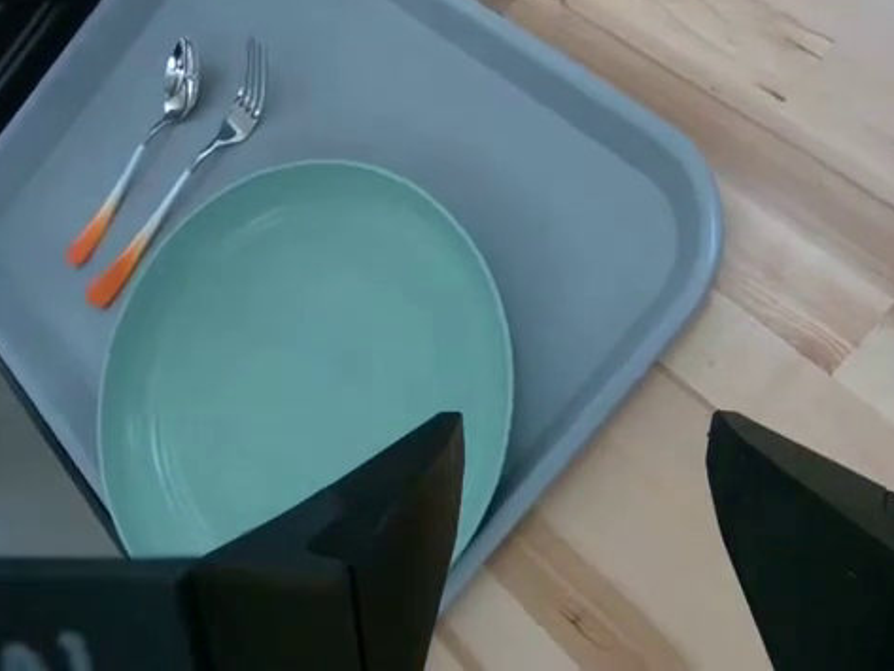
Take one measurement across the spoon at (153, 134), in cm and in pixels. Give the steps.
True span ≈ 15.6 cm
Endpoints: (88, 259), (196, 53)
Span in the image = √((196 − 88)² + (259 − 53)²) = 233 px
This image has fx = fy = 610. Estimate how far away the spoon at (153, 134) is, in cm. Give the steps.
Depth = focal length × true span ÷ span in the image = 610 × 15.6 ÷ 233 = 40.8 cm
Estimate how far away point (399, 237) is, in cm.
34.5
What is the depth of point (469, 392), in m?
0.317
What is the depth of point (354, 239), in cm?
35.3
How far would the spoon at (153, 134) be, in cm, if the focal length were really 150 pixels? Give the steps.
Depth = focal length × true span ÷ span in the image = 150 × 15.6 ÷ 233 = 10.0 cm
